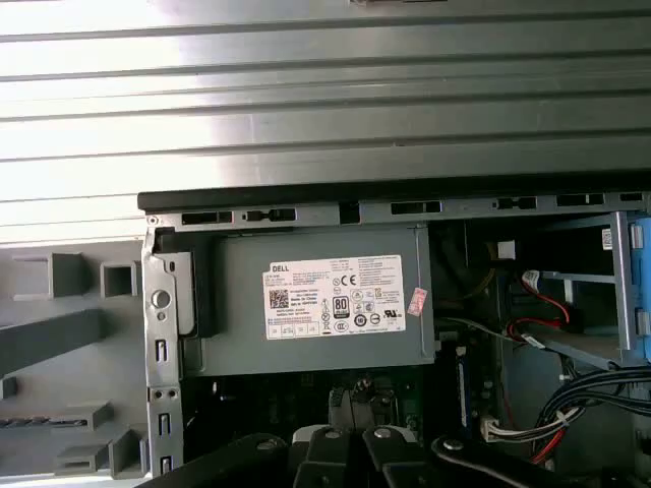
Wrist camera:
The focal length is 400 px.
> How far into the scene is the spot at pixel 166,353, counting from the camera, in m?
0.208 m
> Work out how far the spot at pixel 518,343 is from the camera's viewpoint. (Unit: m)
0.373 m
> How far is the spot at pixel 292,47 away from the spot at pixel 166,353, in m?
0.311 m
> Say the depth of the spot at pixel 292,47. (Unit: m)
0.387 m
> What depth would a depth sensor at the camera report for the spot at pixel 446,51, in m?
0.389 m
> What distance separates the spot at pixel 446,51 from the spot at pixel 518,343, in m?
0.287 m
